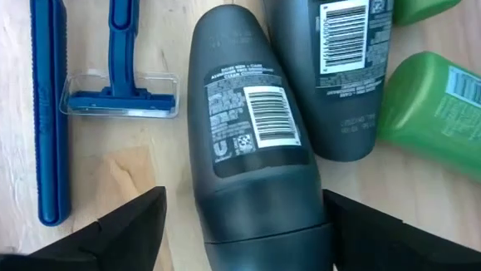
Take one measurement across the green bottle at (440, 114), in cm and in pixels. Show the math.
Actual span ≈ 3.5 cm
Opposite edges: (424, 155), (460, 66)
Span in pixels = √((460 - 424)² + (155 - 66)²) = 96 px
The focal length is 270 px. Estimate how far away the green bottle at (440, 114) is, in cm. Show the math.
Depth = focal length × actual span / span in pixels = 270 × 3.5 / 96 = 9.8 cm
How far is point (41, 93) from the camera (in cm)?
9.6
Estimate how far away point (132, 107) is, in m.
0.102
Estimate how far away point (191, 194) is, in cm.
11.1
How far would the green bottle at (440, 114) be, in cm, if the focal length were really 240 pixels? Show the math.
Depth = focal length × actual span / span in pixels = 240 × 3.5 / 96 = 8.8 cm
